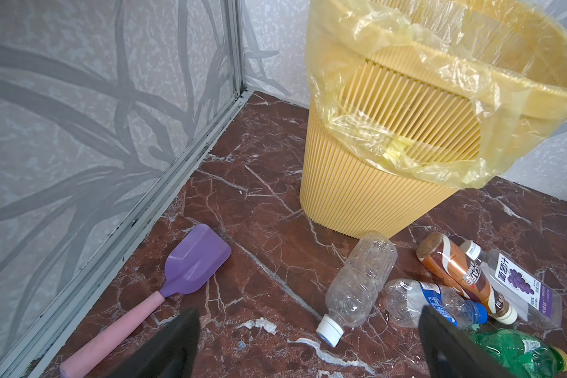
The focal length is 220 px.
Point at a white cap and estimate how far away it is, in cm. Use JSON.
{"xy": [330, 331], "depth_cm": 28.1}
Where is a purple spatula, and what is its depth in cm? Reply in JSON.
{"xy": [202, 252], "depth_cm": 32.4}
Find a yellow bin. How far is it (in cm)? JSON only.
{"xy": [356, 199], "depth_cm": 30.4}
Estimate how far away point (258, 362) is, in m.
0.286
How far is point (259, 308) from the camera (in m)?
0.319
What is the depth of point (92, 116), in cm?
29.9
